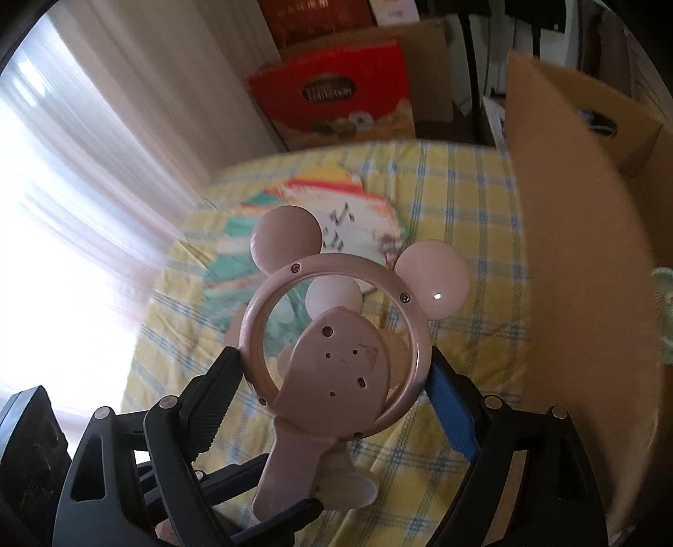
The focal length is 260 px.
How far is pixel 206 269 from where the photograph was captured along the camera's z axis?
0.260 meters

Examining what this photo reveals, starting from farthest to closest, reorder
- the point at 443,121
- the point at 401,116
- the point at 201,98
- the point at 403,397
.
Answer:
the point at 443,121 > the point at 401,116 > the point at 201,98 > the point at 403,397

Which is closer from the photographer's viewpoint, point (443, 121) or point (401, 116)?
point (401, 116)

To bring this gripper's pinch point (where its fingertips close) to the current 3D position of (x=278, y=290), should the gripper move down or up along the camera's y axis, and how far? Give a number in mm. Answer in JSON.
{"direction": "up", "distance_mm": 32}

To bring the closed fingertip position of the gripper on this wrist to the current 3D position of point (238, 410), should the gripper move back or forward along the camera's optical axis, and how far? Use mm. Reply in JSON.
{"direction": "forward", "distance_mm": 47}

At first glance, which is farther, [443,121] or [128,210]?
[443,121]

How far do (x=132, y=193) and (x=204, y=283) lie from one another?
9.32 inches

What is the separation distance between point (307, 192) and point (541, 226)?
0.215 m

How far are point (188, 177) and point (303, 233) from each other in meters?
0.322

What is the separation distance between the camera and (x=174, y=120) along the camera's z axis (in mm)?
276

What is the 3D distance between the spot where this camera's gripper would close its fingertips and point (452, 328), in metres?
0.086

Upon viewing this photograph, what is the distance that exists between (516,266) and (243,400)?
0.234 m

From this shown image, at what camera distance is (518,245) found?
0.164 m

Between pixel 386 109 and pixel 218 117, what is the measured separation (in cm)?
32.6

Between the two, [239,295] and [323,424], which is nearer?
[323,424]

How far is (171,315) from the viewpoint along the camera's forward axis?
0.825 feet

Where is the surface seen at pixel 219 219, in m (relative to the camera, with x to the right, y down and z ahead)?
(-0.135, -0.073, 0.293)

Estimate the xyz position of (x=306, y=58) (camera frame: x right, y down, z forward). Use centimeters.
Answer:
(-4.5, -43.2, 36.9)

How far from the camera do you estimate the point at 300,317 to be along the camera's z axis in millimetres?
193

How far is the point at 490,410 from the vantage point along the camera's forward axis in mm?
62

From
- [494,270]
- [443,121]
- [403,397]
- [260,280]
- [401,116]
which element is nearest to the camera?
[403,397]

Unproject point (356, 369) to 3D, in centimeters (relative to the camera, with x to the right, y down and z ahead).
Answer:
(1.0, 3.5, 9.7)

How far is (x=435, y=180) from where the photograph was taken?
0.702 ft

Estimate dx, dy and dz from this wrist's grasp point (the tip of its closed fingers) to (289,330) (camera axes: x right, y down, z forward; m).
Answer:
(-0.031, 0.001, 0.063)

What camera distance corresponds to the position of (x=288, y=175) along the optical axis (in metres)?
0.281

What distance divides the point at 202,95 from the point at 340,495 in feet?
1.656

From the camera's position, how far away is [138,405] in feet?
0.707
